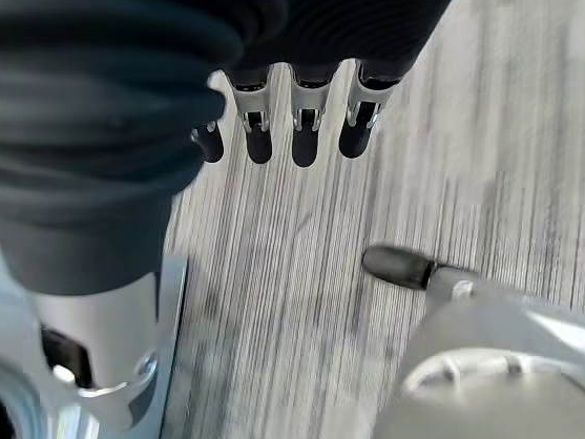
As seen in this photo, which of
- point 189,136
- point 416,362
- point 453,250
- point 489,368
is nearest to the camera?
point 189,136

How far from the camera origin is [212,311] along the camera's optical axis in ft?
2.06

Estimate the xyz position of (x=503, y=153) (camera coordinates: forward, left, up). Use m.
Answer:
(0.563, -0.340, 0.105)

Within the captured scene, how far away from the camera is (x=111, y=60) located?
44mm

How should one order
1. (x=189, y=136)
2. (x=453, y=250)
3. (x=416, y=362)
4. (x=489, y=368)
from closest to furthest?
1. (x=189, y=136)
2. (x=489, y=368)
3. (x=416, y=362)
4. (x=453, y=250)

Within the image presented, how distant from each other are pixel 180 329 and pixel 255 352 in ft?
0.52

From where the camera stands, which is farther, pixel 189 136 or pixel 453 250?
pixel 453 250

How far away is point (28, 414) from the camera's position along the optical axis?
0.35m

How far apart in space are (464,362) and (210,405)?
56.7 centimetres

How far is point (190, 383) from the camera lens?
2.023 feet

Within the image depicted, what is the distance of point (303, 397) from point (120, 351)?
1.923 feet

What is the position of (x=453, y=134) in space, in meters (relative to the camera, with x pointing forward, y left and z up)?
(0.584, -0.270, 0.142)

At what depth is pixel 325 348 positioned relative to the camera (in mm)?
581

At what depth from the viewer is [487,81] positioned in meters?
0.58

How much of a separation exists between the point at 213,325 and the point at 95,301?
0.61 meters

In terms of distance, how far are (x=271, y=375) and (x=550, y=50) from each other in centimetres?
72.0

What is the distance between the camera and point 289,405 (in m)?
0.58

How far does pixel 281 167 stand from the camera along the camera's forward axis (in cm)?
63.8

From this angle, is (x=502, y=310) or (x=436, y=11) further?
(x=502, y=310)

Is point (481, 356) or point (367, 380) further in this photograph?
point (367, 380)

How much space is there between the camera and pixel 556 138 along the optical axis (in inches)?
21.66

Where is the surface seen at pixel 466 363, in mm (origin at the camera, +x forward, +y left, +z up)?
(175, -91, -76)

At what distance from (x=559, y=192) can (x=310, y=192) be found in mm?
388
